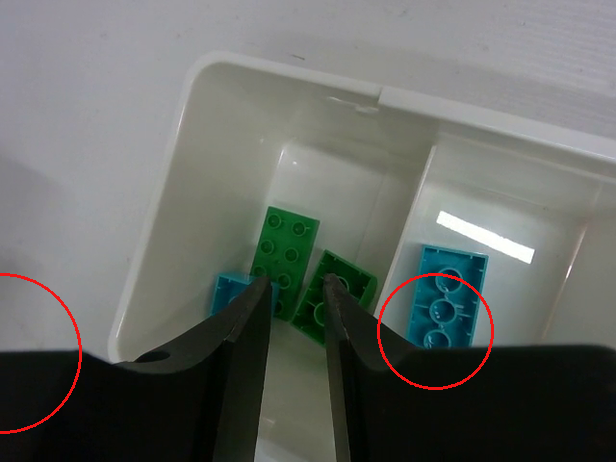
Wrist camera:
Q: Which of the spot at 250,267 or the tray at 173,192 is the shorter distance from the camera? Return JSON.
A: {"estimate": "tray at 173,192"}
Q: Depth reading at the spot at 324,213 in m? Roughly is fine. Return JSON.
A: {"estimate_m": 0.23}
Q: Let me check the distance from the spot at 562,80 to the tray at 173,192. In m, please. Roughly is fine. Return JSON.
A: {"estimate_m": 0.21}
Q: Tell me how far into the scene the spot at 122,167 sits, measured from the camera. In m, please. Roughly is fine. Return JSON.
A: {"estimate_m": 0.27}
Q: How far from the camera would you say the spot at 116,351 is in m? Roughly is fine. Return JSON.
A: {"estimate_m": 0.16}
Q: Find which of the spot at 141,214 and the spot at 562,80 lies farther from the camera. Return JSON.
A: {"estimate": "spot at 141,214"}
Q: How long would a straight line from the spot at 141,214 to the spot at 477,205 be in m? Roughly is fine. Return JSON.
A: {"estimate_m": 0.22}
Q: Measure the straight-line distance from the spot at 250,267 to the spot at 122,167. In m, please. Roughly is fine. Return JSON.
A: {"estimate_m": 0.12}
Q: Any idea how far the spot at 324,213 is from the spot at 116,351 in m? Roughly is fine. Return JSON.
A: {"estimate_m": 0.13}
